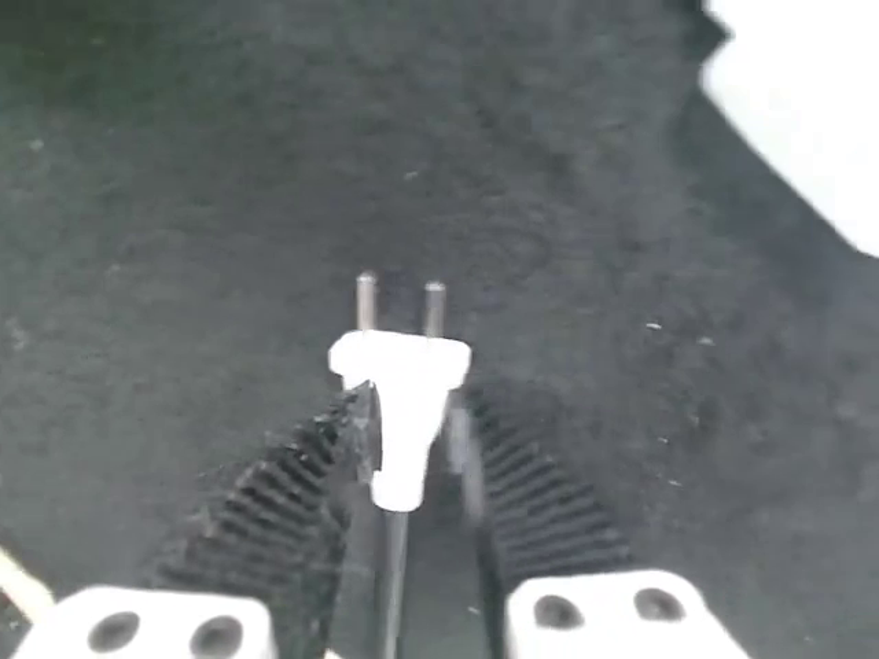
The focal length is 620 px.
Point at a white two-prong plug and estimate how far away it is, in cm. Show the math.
Pixel: (414, 370)
Endpoints: (329, 367), (445, 407)
Size in the image = sqrt((445 - 329)^2 + (407 - 367)^2) = 123 px
True size ≈ 2.5 cm
Depth = focal length * true size / size in the image = 620 * 2.5 / 123 = 12.6 cm
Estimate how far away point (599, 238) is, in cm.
12.0
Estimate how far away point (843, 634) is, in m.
0.153
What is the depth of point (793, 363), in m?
0.129
